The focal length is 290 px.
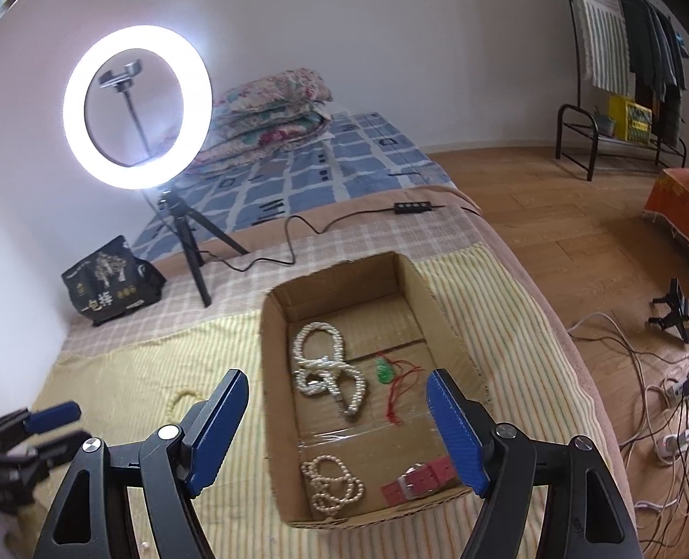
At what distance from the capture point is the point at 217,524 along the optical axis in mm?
194

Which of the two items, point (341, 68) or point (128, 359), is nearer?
point (128, 359)

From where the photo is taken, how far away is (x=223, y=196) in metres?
0.85

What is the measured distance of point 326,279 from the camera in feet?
1.13

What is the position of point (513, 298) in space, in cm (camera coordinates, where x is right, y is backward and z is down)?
(20.9, -31.8, 2.1)

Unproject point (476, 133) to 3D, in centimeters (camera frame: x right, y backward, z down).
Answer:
(81.2, -150.5, -90.9)

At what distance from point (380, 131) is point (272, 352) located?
1026mm

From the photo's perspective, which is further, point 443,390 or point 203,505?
point 203,505

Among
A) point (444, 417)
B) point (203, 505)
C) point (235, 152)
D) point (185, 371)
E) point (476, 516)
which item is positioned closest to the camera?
point (444, 417)

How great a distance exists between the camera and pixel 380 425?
0.25m

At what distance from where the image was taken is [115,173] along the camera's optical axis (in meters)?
0.33

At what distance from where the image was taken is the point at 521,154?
4.676ft

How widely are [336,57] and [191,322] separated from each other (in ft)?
4.80

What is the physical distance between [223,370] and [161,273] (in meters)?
0.37

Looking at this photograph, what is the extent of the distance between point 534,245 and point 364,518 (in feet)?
3.26

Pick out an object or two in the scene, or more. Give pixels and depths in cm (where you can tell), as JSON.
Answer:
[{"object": "red watch strap", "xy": [421, 483], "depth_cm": 15.9}, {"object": "green pendant", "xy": [382, 370], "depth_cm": 29.1}, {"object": "black printed bag", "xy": [106, 284], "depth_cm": 45.2}, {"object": "shorter pearl strand", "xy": [331, 483]}, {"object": "cardboard box", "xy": [438, 303]}, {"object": "bed", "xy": [523, 313], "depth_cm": 29.9}]

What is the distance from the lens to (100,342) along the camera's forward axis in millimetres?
439

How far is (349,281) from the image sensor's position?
0.35 m
